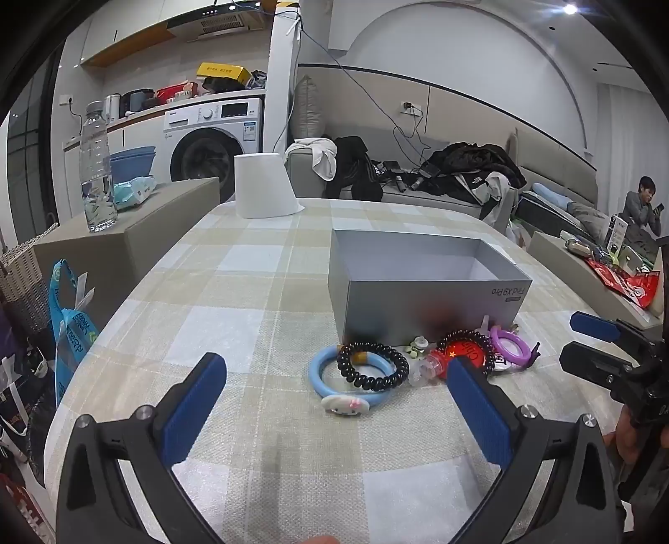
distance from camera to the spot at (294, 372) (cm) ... 18
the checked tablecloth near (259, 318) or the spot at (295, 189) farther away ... spot at (295, 189)
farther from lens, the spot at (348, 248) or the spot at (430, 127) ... spot at (430, 127)
